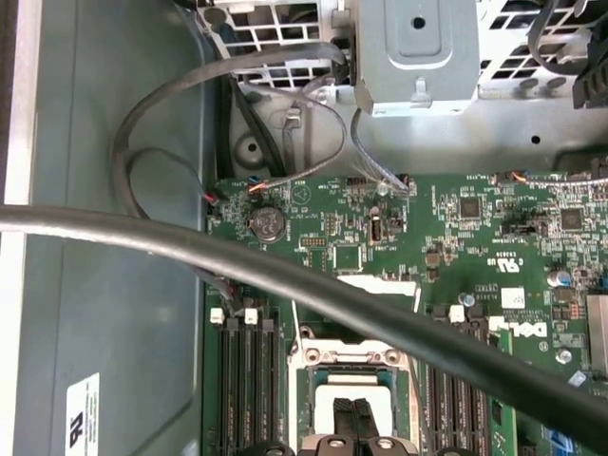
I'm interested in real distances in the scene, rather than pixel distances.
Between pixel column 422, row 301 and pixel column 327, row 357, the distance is 2.6 inches.
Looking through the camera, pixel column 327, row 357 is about 8.6 inches away.
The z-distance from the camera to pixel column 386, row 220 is 8.9 inches.
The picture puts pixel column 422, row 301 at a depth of 8.8 inches.
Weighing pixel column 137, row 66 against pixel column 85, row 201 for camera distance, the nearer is pixel column 85, row 201.
